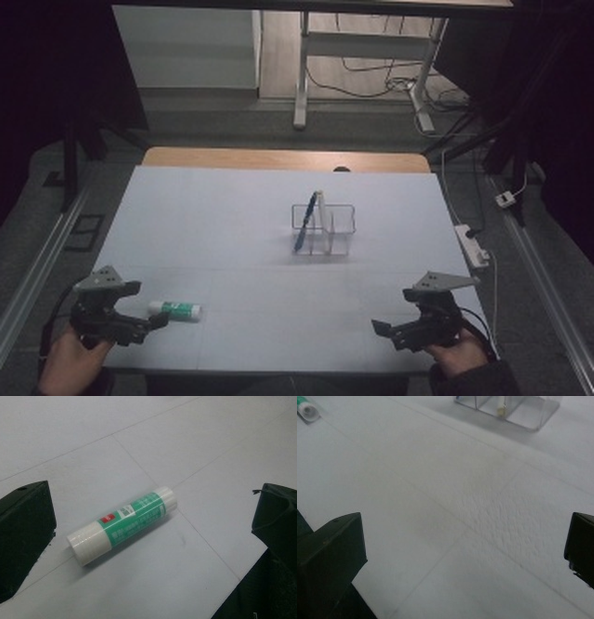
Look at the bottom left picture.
Q1. Distance from the glue stick at (122, 524) to the surface at (76, 516) in centimeters? Tell me briefly.
A1. Looks like 5 cm.

Q2. How far is the surface at (228, 562) from the surface at (199, 458) in centimeters? Tell me briefly.
A2. About 12 cm.

Q3. How far away does the glue stick at (122, 524) sit from the point where this was shot in centimeters? Tell me briefly.
A3. 16 cm, roughly.

Q4. Quick check: how far is the surface at (58, 491) from the surface at (228, 607) in centimeters? Answer in a sentence.
A4. That's roughly 21 cm.

Q5. Please tell me whether the surface at (76, 516) or the surface at (199, 458) is farther from the camera. Answer in a sentence.
A5. I think the surface at (199, 458).

Q6. The surface at (102, 473) from the surface at (132, 465), distance in centimeters? Tell me briefly.
A6. Approximately 3 cm.

